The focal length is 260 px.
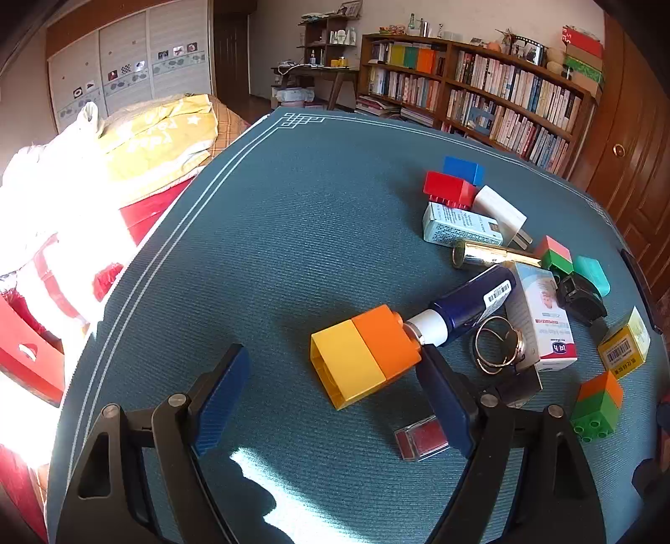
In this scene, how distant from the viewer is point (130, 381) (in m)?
0.11

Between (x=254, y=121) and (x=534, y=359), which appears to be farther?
(x=254, y=121)

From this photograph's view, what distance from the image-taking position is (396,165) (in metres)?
0.27

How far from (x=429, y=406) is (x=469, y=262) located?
0.10 metres

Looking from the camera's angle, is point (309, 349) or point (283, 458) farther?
point (309, 349)

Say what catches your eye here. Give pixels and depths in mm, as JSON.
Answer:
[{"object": "yellow-and-orange block", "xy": [364, 356], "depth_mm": 102}, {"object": "white charger", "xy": [501, 214], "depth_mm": 174}, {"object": "blue block", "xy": [463, 170], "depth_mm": 185}, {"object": "red block", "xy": [450, 191], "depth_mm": 175}, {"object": "teal mat", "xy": [272, 251], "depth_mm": 177}]

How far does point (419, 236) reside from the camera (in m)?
0.19

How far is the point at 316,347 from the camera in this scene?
0.11 meters

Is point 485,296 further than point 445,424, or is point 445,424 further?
point 485,296

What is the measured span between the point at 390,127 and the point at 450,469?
44.3cm

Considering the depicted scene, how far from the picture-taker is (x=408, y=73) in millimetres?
1248

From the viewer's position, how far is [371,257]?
177mm

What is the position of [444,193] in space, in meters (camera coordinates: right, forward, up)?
(0.088, 0.178, 0.066)

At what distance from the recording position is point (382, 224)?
0.656 feet

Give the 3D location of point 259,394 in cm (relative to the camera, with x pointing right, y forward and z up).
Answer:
(-3.6, 11.7, -5.8)

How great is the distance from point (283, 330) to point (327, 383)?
42 millimetres

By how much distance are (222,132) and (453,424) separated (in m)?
1.10

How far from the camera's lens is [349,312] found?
0.15 meters
